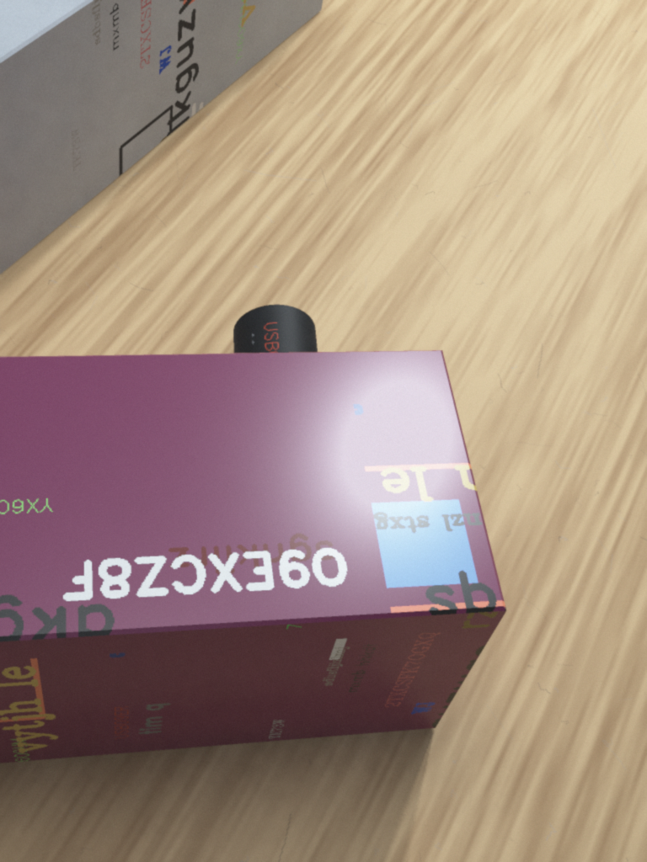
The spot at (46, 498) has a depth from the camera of 24 centimetres.
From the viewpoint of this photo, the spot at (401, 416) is 27 centimetres away.
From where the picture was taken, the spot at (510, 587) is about 33 centimetres away.
